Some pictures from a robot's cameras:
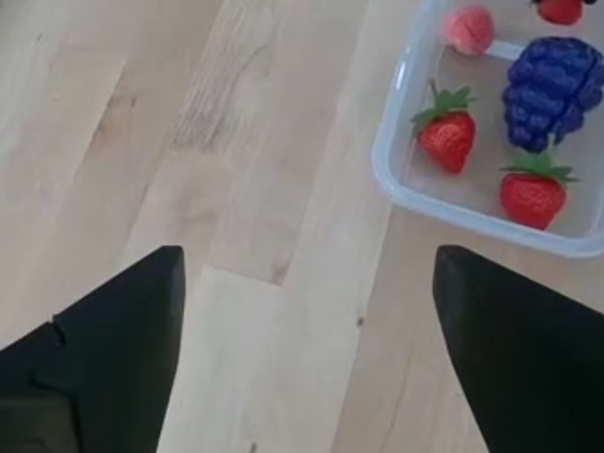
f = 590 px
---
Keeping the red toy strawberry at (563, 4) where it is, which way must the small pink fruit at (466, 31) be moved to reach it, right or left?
Right
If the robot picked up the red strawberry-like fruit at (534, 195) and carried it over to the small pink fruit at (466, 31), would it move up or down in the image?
Up
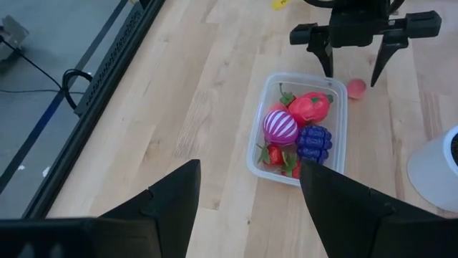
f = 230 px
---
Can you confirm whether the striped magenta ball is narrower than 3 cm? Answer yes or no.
No
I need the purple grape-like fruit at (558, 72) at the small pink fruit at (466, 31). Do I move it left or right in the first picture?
Left
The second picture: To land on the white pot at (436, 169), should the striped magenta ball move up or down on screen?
Down
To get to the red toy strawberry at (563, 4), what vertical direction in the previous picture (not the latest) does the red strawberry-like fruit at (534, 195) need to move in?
Up
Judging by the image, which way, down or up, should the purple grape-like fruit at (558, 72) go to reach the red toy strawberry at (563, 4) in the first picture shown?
Up
